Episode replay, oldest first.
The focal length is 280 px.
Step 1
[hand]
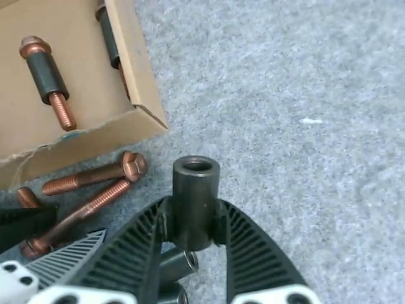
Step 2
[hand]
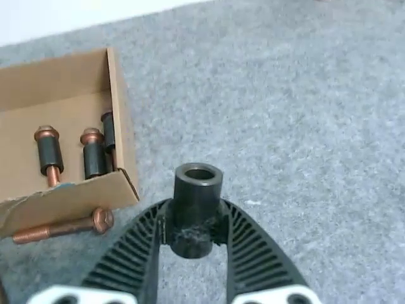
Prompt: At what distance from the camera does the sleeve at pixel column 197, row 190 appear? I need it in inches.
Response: 4.0

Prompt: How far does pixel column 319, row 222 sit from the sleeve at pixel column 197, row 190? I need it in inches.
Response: 6.1

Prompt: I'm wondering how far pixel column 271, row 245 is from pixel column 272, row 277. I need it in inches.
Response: 0.5

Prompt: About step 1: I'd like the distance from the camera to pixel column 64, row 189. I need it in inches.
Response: 7.7

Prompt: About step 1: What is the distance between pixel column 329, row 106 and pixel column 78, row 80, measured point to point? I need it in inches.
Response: 7.1

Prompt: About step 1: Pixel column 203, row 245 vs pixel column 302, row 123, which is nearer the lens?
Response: pixel column 203, row 245

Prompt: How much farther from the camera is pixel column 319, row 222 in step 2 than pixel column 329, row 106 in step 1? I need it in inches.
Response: 1.5

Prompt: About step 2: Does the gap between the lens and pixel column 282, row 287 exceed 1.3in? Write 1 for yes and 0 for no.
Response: 1

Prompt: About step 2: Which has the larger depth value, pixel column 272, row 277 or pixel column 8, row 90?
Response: pixel column 8, row 90

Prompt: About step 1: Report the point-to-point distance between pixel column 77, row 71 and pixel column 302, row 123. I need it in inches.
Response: 6.6

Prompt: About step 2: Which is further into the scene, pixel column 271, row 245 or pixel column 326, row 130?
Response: pixel column 326, row 130

